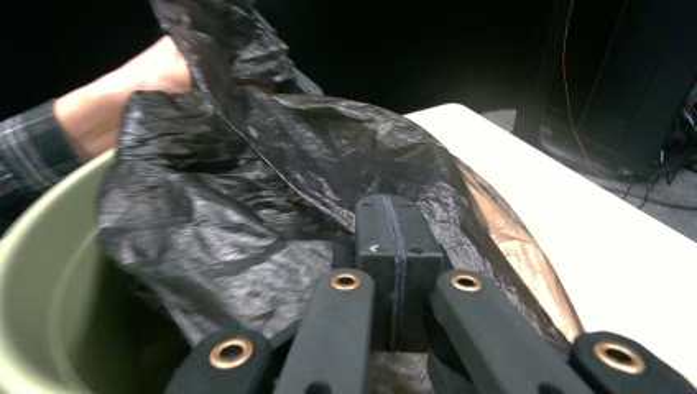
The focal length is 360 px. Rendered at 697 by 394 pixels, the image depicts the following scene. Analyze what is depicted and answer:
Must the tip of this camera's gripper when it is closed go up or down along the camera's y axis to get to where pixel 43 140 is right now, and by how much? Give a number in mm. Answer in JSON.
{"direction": "up", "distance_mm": 59}

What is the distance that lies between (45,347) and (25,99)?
1.161 meters

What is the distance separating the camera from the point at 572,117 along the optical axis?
1.511 metres

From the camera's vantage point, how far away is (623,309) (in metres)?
0.321

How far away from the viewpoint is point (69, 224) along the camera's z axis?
0.189 m

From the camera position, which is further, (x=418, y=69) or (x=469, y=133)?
(x=418, y=69)

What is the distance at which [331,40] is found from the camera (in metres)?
1.152

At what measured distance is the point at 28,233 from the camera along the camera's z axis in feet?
0.549

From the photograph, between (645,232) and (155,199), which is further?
(645,232)

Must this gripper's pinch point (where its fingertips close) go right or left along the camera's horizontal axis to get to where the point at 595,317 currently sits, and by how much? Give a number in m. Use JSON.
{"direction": "right", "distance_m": 0.214}

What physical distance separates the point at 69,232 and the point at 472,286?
0.208 metres

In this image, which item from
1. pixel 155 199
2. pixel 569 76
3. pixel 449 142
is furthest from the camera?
pixel 569 76

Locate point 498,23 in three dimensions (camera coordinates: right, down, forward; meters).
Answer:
(0.572, -0.658, 1.335)

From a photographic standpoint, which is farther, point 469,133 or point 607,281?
point 469,133

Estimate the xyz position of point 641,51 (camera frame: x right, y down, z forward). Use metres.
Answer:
(1.036, -0.516, 1.245)

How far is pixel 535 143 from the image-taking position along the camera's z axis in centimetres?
160.9

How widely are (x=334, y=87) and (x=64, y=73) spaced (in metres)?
0.778

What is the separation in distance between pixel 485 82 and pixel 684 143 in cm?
84.5

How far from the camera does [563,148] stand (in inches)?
63.01

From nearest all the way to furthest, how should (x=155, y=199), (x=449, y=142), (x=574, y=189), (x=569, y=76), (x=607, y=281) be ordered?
(x=155, y=199)
(x=607, y=281)
(x=574, y=189)
(x=449, y=142)
(x=569, y=76)

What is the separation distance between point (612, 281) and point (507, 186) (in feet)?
0.543

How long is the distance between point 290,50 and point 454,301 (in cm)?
118.1

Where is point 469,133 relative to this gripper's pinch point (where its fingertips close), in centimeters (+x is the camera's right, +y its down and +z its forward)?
(19.0, -11.3, 46.8)

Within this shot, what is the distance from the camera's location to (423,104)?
1.415 metres

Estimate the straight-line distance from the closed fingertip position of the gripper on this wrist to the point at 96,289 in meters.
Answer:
0.172

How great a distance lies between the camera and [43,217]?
17.6 cm

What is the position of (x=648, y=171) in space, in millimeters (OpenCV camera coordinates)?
(1205, -107, 1415)
